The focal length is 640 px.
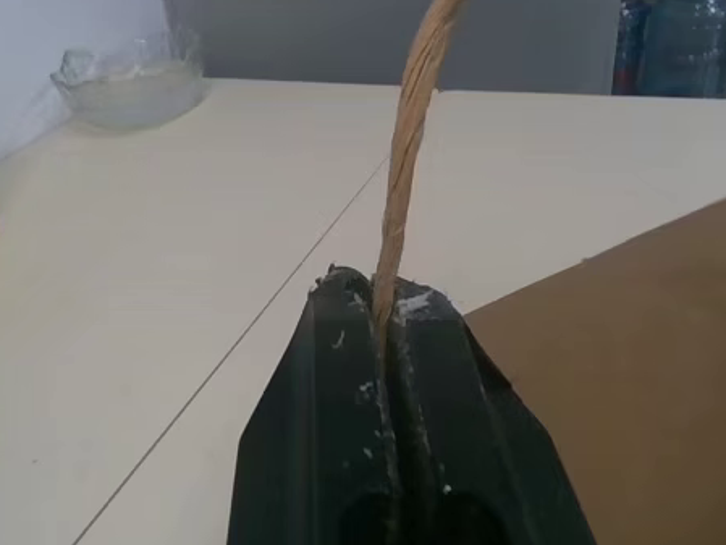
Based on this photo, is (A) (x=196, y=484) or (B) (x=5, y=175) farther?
(B) (x=5, y=175)

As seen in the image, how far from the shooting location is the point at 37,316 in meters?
0.40

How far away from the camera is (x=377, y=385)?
67mm

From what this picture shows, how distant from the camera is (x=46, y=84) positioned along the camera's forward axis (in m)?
0.64

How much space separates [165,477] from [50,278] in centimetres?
21.0

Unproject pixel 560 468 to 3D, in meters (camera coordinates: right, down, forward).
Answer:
(0.019, 0.019, 0.065)

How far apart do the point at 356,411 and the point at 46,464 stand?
291mm

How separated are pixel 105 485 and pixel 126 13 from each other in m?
0.59

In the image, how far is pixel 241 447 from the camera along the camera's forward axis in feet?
0.22

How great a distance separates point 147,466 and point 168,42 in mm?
556

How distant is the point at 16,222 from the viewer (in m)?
0.50

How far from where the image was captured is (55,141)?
63.0cm

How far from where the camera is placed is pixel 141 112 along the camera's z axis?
24.31 inches

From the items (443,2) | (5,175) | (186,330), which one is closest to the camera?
(443,2)

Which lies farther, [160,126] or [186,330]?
[160,126]

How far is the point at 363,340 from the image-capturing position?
72mm

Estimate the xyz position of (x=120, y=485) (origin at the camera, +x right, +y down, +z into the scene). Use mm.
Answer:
(-111, 98, 287)

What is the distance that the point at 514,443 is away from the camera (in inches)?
2.58

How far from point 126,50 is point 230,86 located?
128 mm

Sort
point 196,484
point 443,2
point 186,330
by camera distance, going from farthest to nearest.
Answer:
point 186,330, point 196,484, point 443,2

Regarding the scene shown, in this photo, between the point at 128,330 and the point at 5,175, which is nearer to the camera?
the point at 128,330

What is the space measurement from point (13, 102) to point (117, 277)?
0.32 meters

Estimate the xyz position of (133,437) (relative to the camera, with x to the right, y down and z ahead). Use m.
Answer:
(-0.113, 0.081, 0.308)
